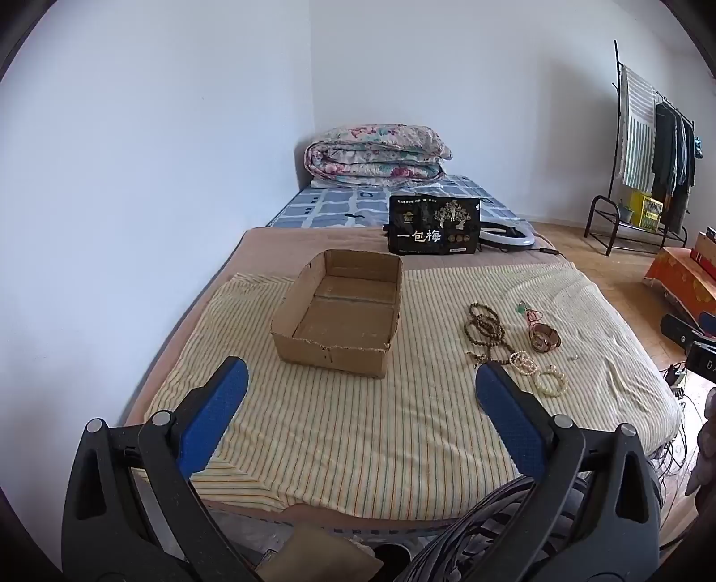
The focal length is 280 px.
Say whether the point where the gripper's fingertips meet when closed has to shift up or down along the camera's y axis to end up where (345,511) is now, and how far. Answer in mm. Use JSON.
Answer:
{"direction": "down", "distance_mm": 204}

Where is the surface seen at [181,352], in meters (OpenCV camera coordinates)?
(-0.313, 0.122, 0.402)

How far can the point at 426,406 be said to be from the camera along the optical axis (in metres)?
0.328

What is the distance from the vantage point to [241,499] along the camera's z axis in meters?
0.214

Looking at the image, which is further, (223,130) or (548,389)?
(223,130)

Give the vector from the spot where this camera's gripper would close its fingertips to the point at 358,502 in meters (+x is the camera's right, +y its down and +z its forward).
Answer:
(-0.001, 0.199, 0.094)

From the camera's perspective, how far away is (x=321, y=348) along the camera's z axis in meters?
0.347

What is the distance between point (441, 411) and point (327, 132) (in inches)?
52.13

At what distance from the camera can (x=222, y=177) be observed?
2.074ft

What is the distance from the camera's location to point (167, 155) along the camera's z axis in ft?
1.326

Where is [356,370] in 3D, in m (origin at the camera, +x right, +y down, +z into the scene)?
(-0.003, 0.119, 0.365)

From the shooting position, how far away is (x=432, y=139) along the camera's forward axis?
3.915 ft

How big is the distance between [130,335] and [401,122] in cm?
181.0

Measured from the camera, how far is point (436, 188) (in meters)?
1.345

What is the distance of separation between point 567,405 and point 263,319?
526mm

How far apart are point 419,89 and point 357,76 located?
16.15 inches

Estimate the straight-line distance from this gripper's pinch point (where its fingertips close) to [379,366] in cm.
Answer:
23.5

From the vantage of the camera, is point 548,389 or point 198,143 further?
point 198,143

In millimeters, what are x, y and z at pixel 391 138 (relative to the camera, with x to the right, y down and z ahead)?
(158, -698, 1208)

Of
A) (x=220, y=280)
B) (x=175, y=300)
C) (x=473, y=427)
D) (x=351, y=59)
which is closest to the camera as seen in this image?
(x=473, y=427)

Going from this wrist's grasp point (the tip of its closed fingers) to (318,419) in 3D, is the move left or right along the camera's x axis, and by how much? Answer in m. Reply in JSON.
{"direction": "left", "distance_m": 0.051}

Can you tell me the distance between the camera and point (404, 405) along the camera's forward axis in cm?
33.3

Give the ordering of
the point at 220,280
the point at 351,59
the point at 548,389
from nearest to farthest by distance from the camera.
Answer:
the point at 548,389, the point at 220,280, the point at 351,59

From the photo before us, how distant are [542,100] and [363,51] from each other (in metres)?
1.319

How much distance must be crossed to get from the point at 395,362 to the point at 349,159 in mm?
1157

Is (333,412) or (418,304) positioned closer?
(333,412)

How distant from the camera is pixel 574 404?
0.939 feet
